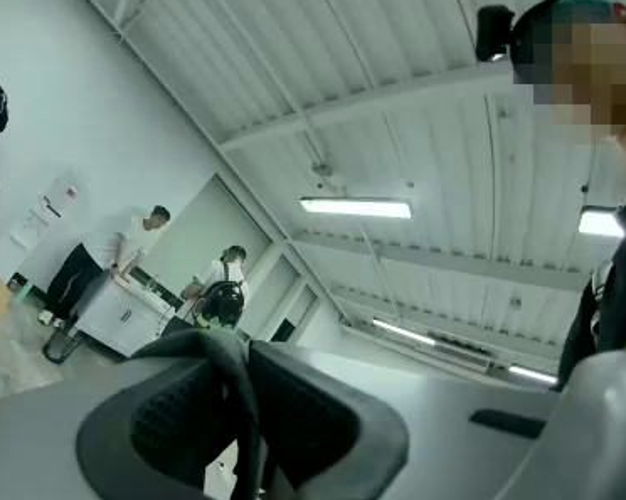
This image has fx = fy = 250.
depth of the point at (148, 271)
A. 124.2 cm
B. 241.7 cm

B.

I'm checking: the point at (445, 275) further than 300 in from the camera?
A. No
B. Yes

A.

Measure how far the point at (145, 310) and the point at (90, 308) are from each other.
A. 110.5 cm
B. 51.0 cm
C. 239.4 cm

B.

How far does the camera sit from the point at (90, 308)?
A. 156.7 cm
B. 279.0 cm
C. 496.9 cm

A.

